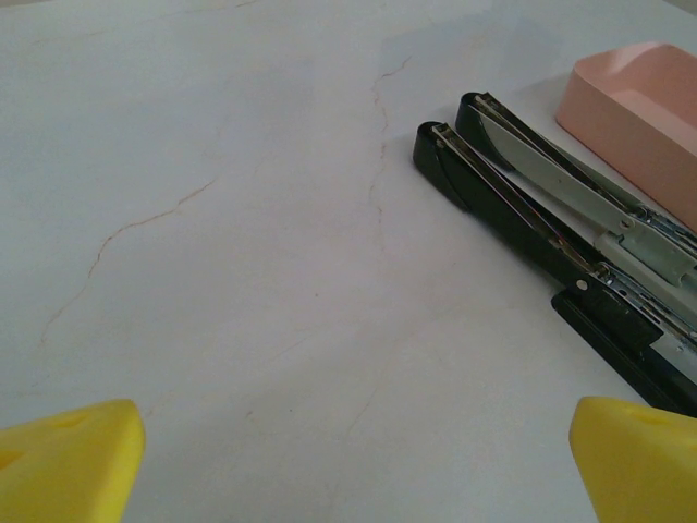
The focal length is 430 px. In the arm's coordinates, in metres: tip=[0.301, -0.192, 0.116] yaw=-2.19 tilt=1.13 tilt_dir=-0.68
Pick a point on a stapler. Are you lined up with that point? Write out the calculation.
Stapler: at (627, 296)
Going straight down, the gripper lands at: (326, 503)
Gap right in the picture ~ 0.151 m
Gap up in the picture ~ 0.092 m
Picture right, in the arm's axes = (cos(yaw), sin(yaw)) = (cos(-2.19), sin(-2.19)) = (-0.580, -0.814)
Picture up, in the arm's axes = (-sin(yaw), cos(yaw)) = (0.814, -0.580)
Move = gap right * picture right + gap up * picture up = 0.151 * (-0.580, -0.814) + 0.092 * (0.814, -0.580) = (-0.013, -0.176) m
New position = tip + move = (0.301, -0.192) + (-0.013, -0.176) = (0.288, -0.368) m
Length of the move = sqrt((-0.013)**2 + (-0.176)**2) = 0.176 m
Lined up (within 0.02 m)? 0.176 >= 0.02, so no
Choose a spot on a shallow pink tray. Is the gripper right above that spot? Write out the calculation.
Shallow pink tray: at (627, 125)
Going straight down, the gripper lands at: (326, 503)
Gap right in the picture ~ 0.201 m
Gap up in the picture ~ 0.228 m
Picture right, in the arm's axes = (cos(yaw), sin(yaw)) = (cos(-2.19), sin(-2.19)) = (-0.580, -0.814)
Picture up, in the arm's axes = (-sin(yaw), cos(yaw)) = (0.814, -0.580)
Move = gap right * picture right + gap up * picture up = 0.201 * (-0.580, -0.814) + 0.228 * (0.814, -0.580) = (0.069, -0.296) m
New position = tip + move = (0.301, -0.192) + (0.069, -0.296) = (0.370, -0.488) m
Length of the move = sqrt(0.069**2 + (-0.296)**2) = 0.304 m
Lined up (within 0.02 m)? 0.304 >= 0.02, so no
